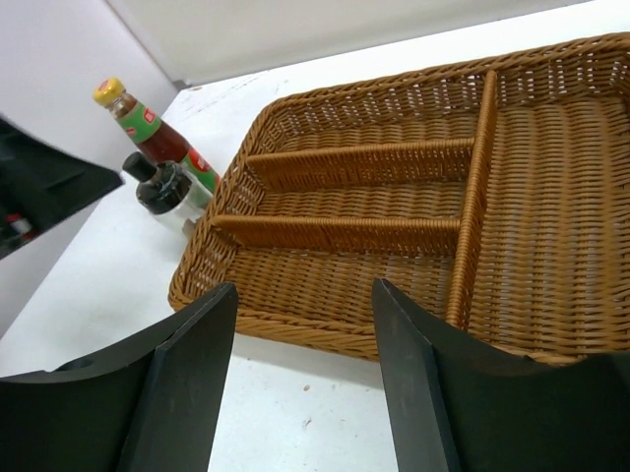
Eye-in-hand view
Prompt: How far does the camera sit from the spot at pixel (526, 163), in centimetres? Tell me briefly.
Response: About 34.5 centimeters.

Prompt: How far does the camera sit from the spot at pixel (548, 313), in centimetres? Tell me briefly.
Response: About 27.0 centimeters.

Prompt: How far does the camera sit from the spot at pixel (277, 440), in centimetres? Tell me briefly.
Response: About 31.3 centimeters.

